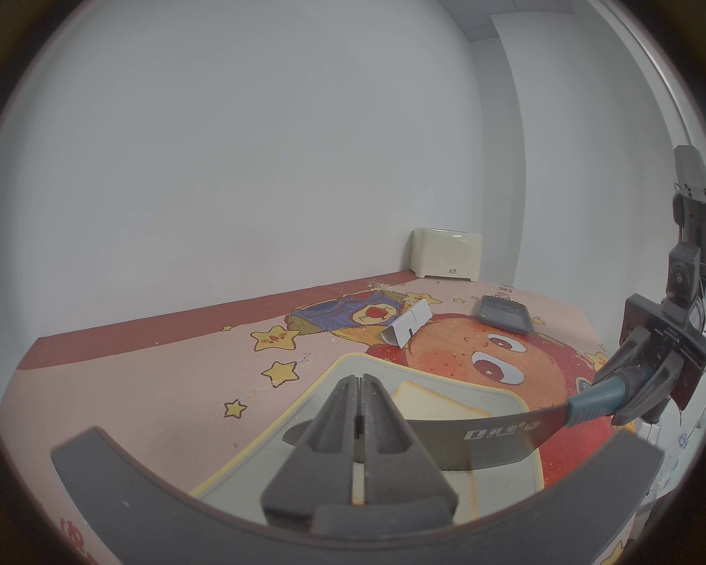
What's the depth of the spot at (431, 356) in this frame, in m?
Answer: 0.215 metres
How far is the spot at (400, 310) from me, looking through this camera, in m?
Answer: 0.346 metres
What depth would a depth sensor at the camera report for the spot at (465, 222), in m?
Answer: 0.984 metres
